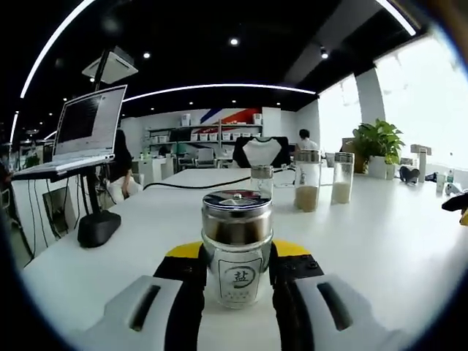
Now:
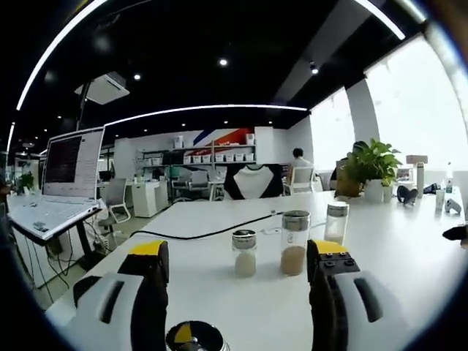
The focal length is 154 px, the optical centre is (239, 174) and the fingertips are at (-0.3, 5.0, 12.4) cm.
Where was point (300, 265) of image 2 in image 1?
[313, 204]
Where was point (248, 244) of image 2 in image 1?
[266, 174]
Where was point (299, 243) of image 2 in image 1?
[311, 183]
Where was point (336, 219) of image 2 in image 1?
[344, 164]
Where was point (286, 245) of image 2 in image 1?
[298, 185]
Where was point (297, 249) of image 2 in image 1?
[309, 188]
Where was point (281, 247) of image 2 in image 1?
[295, 187]
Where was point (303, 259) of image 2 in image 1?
[315, 200]
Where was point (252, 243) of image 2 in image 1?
[270, 174]
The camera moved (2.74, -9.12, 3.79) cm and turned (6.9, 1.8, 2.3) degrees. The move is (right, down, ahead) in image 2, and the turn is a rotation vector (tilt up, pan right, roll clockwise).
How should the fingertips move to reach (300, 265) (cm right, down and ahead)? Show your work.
In image 1: (313, 204)
Lens distortion: too large to triangulate
Depth ≈ 24.0 cm
Right of the camera ≈ 11.8 cm
Down from the camera ≈ 17.3 cm
From the fingertips = (right, down, depth) − fingertips = (11.8, 17.3, 24.0) − (-0.3, 5.0, 12.4) = (12.1, 12.3, 11.6) cm
Between the fingers? no
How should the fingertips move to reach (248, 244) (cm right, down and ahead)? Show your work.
In image 1: (266, 174)
Lens distortion: too large to triangulate
Depth ≈ 24.6 cm
Right of the camera ≈ 1.5 cm
Down from the camera ≈ 12.1 cm
From the fingertips = (right, down, depth) − fingertips = (1.5, 12.1, 24.6) − (-0.3, 5.0, 12.4) = (1.8, 7.1, 12.2) cm
Between the fingers? no
